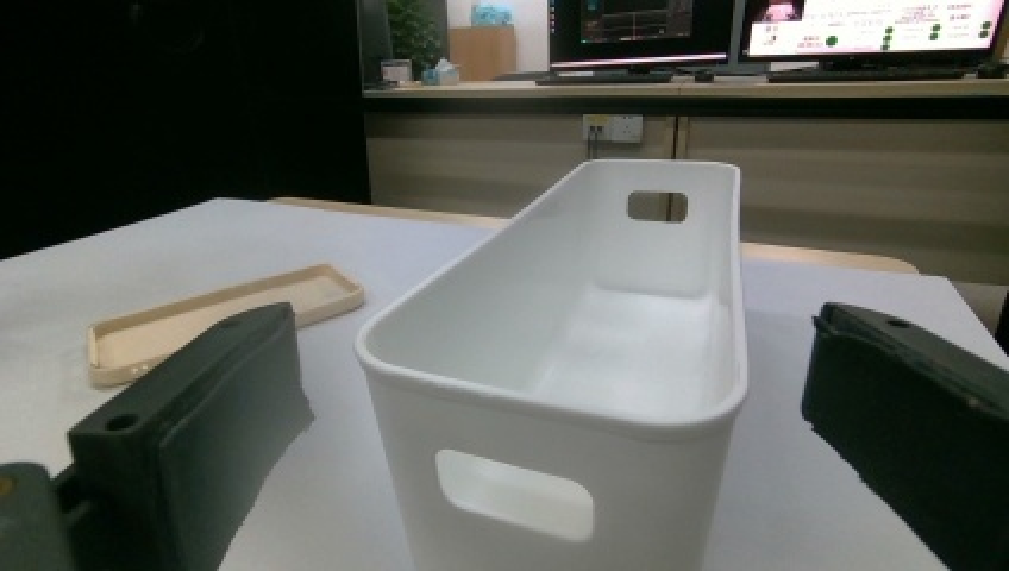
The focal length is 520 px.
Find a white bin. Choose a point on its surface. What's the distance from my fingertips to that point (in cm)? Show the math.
Where the fingertips would meet: pixel (544, 314), depth ≈ 11.2 cm
White bin: pixel (555, 360), depth ≈ 29.7 cm
Ahead = object depth − fingertip depth = 29.7 − 11.2 = 18.5 cm
Right of the fingertips ≈ 2.1 cm
Down from the fingertips ≈ 3.7 cm
Total distance = √(ahead² + right² + down²) = √(18.5² + 2.1² + 3.7²) = 19.0 cm
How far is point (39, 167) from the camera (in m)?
1.19
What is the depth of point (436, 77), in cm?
204.6
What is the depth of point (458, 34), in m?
4.45
